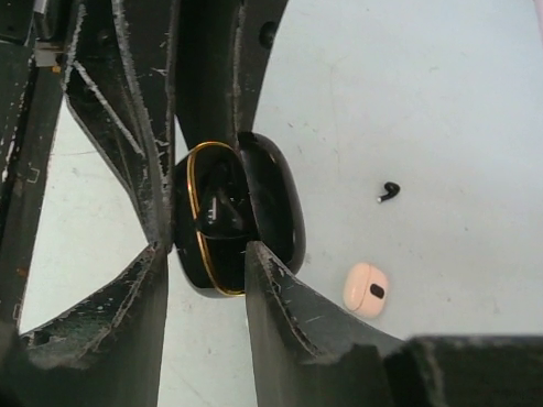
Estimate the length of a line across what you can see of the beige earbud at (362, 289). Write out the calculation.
Actual size: about 4.4 cm
Edge pixels: (344, 282), (386, 298)
Size in the image = sqrt((386 - 344)^2 + (298 - 282)^2) = 45 px
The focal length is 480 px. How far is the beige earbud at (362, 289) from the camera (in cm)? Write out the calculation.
Distance = focal length * actual size / size in the image = 480 * 4.4 / 45 = 46.9 cm
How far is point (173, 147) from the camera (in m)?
0.165
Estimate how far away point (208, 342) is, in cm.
43.5
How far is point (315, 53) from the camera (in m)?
0.585
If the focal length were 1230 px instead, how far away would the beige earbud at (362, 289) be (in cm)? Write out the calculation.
Distance = focal length * actual size / size in the image = 1230 * 4.4 / 45 = 120.3 cm
